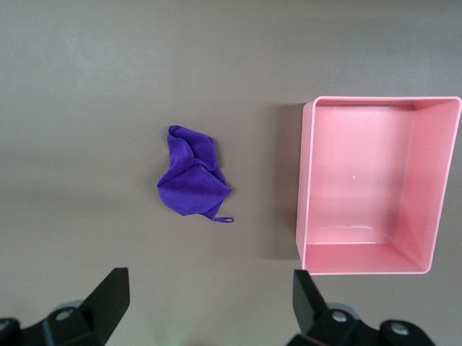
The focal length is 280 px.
1. what's the in-plane offset to the empty pink bin at (x=307, y=181) from the tool tip's line
Move the gripper 5.6 inches to the right and 0.4 inches up.
2. How far forward must the end effector still travel before its fingertips come level with the empty pink bin at (x=307, y=181)?
Roughly 12.6 inches ahead of the tips.
